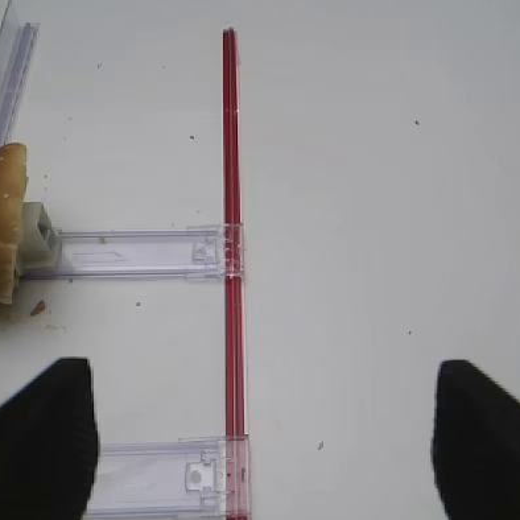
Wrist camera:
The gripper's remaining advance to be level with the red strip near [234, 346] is 0.22 metres.
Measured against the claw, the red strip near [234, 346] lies left.
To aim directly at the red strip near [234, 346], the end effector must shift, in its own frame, down.
